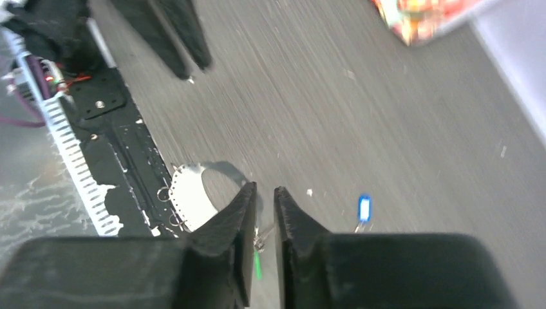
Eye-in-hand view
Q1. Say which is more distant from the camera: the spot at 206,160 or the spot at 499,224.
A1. the spot at 499,224

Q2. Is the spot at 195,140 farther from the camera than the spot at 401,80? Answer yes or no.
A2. no

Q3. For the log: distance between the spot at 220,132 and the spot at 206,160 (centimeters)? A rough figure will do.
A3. roughly 5 centimeters

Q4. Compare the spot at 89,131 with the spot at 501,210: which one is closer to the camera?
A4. the spot at 89,131

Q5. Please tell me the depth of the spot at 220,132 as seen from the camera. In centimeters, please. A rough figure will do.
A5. roughly 47 centimeters

